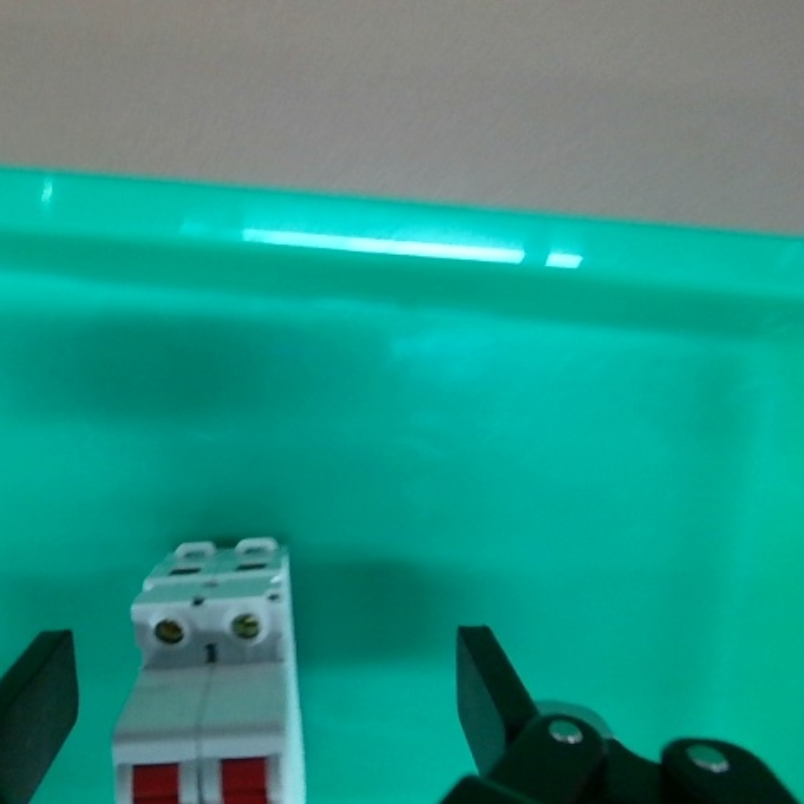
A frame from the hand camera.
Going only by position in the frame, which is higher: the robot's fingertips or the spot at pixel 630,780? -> In the frame, the robot's fingertips appear higher than the spot at pixel 630,780.
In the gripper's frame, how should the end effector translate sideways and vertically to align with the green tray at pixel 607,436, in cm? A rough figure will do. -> It's 10cm right and 5cm up.
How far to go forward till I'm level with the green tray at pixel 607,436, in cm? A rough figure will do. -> 3cm or so.
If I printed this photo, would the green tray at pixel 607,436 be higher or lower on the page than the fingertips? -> The green tray at pixel 607,436 is higher in the photo.
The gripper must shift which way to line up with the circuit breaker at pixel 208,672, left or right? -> left
